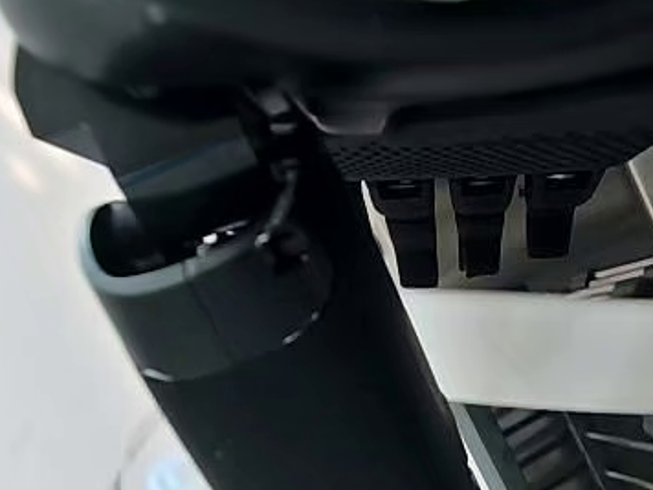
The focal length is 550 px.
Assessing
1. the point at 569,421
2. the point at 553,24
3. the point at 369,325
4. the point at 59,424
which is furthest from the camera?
the point at 59,424

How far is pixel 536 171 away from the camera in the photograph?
82mm

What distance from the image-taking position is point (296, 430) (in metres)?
0.065

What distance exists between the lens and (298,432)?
0.213ft

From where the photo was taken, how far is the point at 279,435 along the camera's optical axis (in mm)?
65

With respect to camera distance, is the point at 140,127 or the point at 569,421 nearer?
the point at 140,127

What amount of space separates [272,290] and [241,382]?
1.1 cm

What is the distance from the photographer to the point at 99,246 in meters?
0.066

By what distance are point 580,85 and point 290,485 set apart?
5.5 centimetres

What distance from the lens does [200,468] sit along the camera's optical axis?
2.75 inches

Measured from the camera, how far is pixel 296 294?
0.062 meters

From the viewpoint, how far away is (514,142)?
0.067 m

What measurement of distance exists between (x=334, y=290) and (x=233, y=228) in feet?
0.042

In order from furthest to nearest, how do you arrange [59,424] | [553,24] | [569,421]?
[59,424], [569,421], [553,24]

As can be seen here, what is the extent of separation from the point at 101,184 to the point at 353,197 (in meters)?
0.491

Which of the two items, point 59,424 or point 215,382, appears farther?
point 59,424

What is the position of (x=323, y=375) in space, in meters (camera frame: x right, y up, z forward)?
(0.000, -0.015, 0.064)

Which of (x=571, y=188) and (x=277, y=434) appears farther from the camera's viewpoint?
(x=571, y=188)

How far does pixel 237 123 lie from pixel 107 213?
0.063 feet

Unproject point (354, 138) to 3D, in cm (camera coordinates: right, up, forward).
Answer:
(0.4, 1.2, 6.7)

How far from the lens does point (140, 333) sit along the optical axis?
0.205ft

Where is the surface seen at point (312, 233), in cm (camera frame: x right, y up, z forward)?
(-0.1, 0.1, 6.3)

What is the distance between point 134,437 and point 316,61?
19.65 inches
